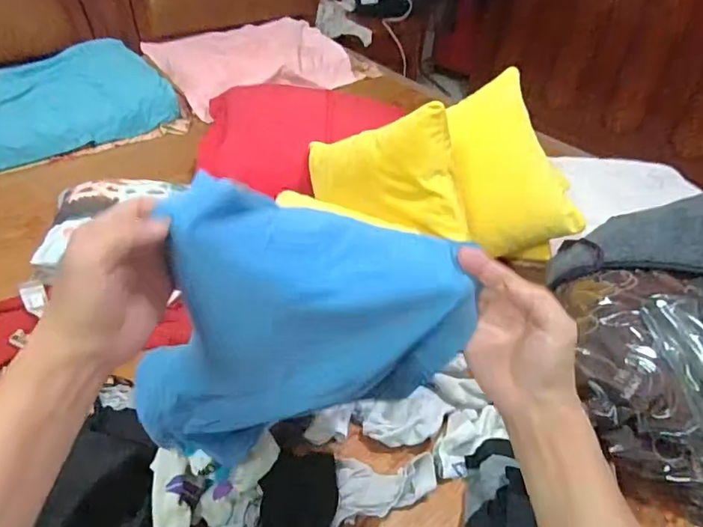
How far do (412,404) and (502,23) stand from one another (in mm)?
2230

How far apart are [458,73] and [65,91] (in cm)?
188.4

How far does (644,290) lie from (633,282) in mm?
21

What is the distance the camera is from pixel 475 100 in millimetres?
1069

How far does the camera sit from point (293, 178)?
116.4 centimetres

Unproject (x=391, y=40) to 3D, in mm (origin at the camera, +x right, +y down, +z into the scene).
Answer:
(169, -933, 2169)

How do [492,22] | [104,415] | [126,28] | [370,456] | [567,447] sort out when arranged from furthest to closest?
1. [492,22]
2. [126,28]
3. [370,456]
4. [104,415]
5. [567,447]

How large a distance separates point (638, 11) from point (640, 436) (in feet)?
6.460

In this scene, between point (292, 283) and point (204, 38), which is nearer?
point (292, 283)

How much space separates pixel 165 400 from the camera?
50.6cm

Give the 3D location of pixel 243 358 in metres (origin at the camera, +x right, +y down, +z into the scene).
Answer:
(-0.095, 0.085, 0.458)

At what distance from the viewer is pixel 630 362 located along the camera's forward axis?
2.434ft

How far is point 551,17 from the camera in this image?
2.311 metres

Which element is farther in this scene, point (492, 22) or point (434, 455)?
point (492, 22)

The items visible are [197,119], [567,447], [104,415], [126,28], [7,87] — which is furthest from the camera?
[126,28]

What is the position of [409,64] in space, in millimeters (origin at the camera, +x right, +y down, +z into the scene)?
(292, -994, 2589)

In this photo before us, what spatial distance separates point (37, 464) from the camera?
0.302 metres

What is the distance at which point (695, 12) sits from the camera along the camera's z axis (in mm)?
1923

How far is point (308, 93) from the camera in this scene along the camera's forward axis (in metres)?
1.311

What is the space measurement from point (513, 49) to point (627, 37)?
1.667ft

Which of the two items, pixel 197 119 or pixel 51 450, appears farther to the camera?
pixel 197 119

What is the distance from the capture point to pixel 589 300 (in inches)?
32.68

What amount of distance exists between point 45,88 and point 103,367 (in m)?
1.276
